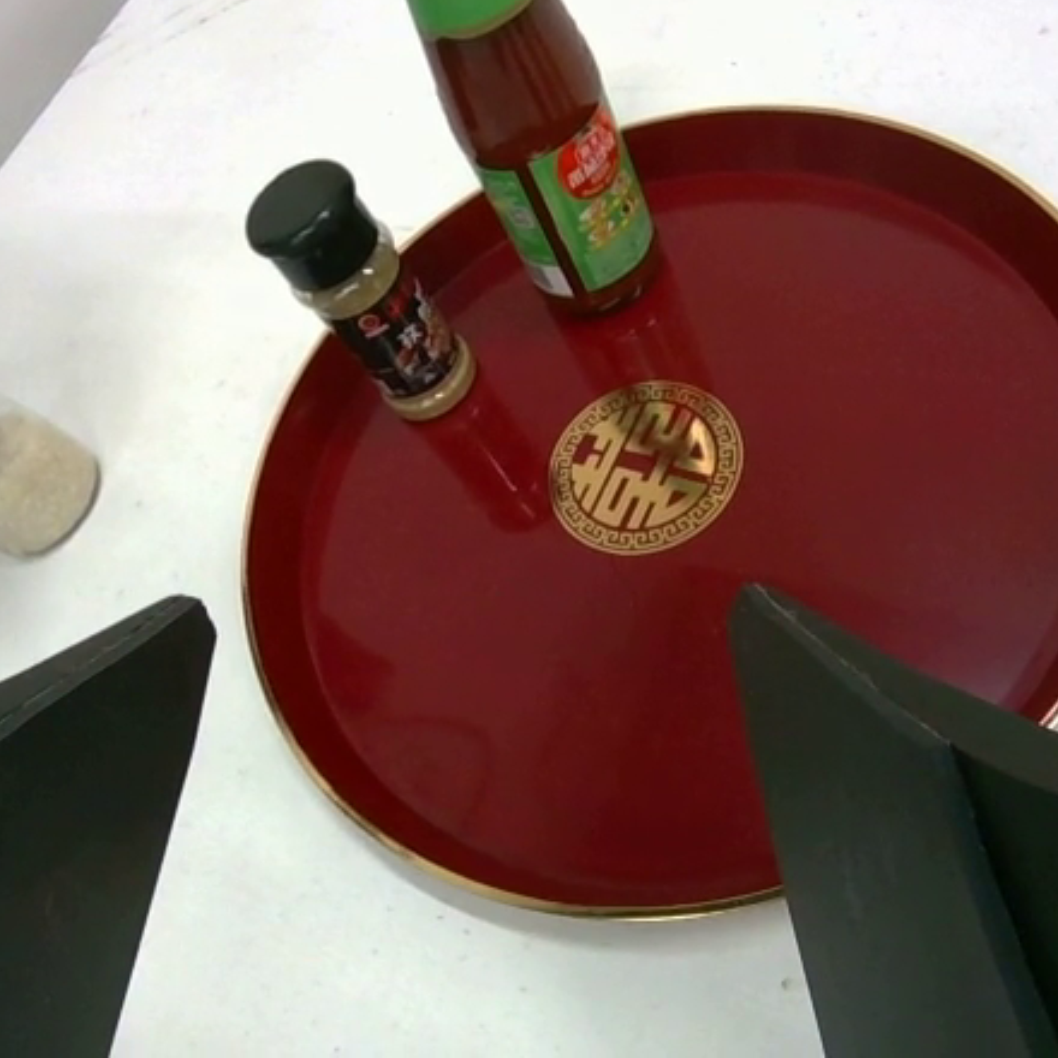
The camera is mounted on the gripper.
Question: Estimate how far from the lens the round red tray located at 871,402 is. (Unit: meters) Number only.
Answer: 0.312

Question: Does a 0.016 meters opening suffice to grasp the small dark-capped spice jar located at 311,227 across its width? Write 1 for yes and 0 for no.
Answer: 0

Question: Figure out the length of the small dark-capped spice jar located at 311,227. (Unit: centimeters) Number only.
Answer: 10.8

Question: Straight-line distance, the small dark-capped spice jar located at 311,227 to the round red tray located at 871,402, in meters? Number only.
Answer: 0.192

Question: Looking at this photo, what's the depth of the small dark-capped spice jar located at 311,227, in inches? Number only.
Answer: 11.9

